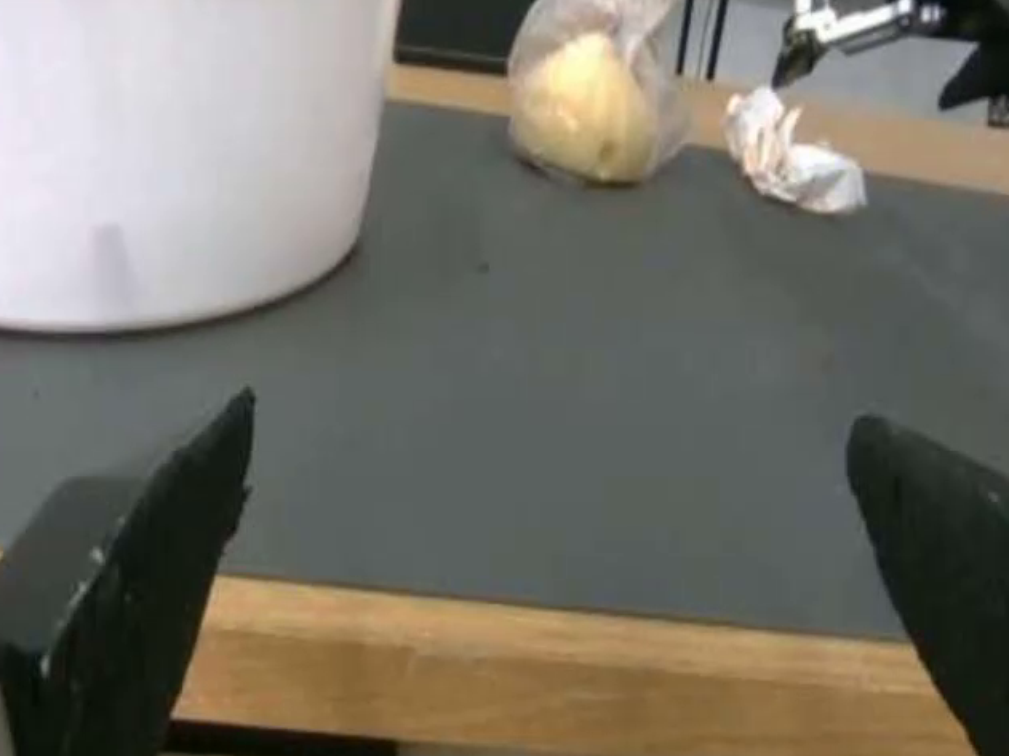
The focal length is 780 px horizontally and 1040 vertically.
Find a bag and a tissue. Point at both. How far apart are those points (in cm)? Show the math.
Bag: pixel (598, 112), depth ≈ 39.9 cm
Tissue: pixel (817, 179), depth ≈ 42.5 cm
Gap in the image plane ≈ 12.5 cm
Depth gap = 42.5 - 39.9 = 2.6 cm
Distance = √(gap in the image plane² + depth gap²) = √(12.5² + 2.6²) = 12.8 cm
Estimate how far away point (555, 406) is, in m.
0.243
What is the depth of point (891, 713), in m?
0.174
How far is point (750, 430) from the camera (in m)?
0.246
